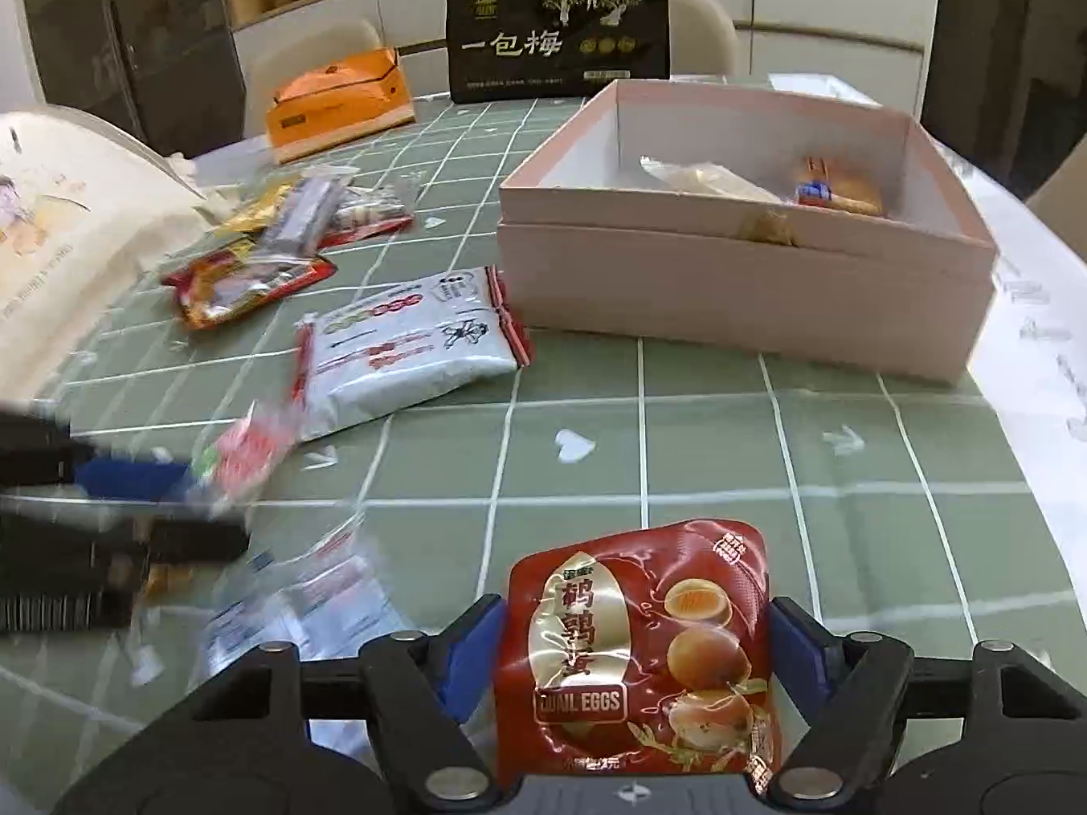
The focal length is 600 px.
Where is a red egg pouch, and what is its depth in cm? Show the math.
Pixel: (632, 661)
Endpoints: (498, 654), (769, 654)
Apparent size = 769 - 498 = 271 px
Actual size ≈ 5.7 cm
Depth = focal length × actual size / apparent size = 600 × 5.7 / 271 = 12.6 cm
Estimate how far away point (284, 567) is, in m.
0.180
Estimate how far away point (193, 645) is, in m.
0.160
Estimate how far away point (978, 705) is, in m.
0.067
